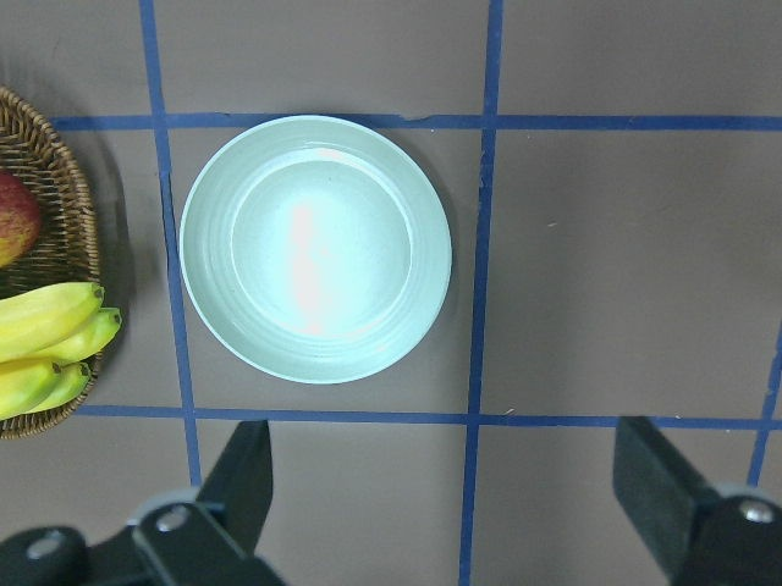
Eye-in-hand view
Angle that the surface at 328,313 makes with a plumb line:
88 degrees
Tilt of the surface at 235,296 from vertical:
68 degrees
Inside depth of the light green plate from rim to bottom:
1.9 centimeters
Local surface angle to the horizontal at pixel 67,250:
25 degrees
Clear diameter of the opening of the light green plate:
18.6 centimeters
